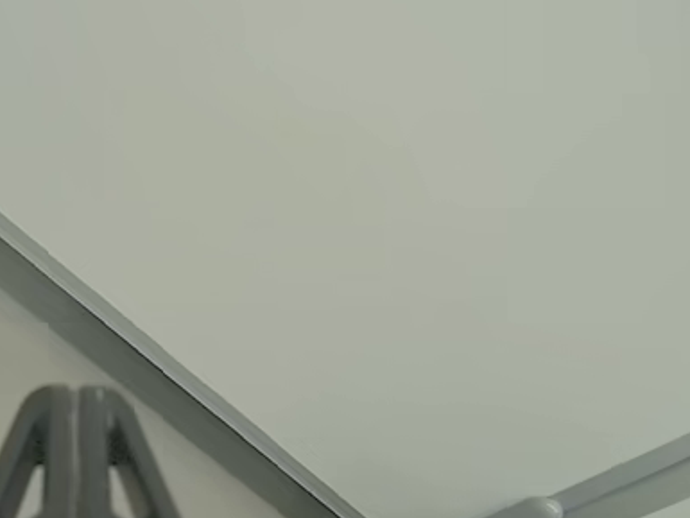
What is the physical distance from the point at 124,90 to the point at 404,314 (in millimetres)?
307

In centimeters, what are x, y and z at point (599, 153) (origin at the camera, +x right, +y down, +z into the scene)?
(17.5, -7.3, 73.2)

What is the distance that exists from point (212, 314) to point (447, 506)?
12.85 inches

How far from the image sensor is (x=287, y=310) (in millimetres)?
797

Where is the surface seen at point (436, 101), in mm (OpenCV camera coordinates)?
(61, -112, 700)

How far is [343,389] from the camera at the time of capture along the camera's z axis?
0.849 metres

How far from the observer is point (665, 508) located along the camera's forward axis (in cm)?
94.4

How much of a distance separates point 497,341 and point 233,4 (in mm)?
368

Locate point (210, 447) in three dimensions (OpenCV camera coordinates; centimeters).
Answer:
(-13.1, 19.5, 91.5)

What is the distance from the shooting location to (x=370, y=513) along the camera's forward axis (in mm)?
941

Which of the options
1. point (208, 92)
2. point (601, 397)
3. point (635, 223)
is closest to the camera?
point (208, 92)

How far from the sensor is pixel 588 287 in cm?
79.7

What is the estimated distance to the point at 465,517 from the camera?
945mm

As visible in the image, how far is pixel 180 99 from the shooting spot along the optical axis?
2.245 ft

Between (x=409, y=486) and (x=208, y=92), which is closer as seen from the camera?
(x=208, y=92)

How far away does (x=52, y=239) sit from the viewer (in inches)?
29.23

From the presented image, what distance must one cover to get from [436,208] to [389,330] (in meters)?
0.123

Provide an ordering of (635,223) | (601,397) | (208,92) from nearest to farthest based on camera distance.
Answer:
(208,92), (635,223), (601,397)

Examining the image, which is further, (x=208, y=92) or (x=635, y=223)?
(x=635, y=223)

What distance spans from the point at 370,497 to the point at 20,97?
1.747 ft

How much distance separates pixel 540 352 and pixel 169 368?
0.319m

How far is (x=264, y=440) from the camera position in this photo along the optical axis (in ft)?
2.879
